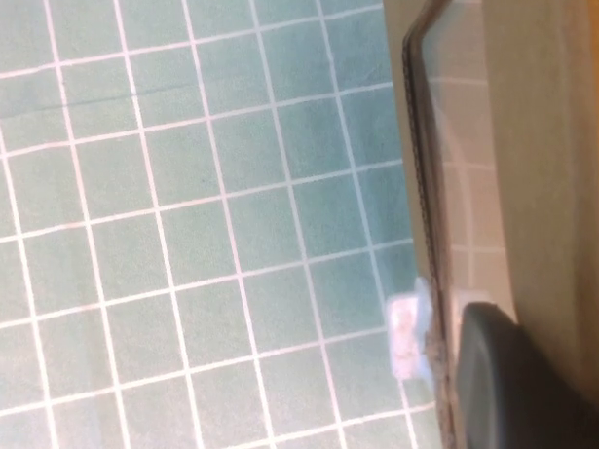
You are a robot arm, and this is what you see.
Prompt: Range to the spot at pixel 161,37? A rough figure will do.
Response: 365 mm

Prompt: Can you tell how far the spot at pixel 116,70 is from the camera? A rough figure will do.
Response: 361 mm

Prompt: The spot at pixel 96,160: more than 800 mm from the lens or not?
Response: no

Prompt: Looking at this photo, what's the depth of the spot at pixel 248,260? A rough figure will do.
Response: 351 mm

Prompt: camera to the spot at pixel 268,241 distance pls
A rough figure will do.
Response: 353 mm

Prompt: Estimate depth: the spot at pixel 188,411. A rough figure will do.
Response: 339 mm

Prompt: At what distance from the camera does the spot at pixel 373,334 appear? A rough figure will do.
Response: 348 mm

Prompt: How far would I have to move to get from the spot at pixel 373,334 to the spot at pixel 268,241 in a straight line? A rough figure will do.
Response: 83 mm

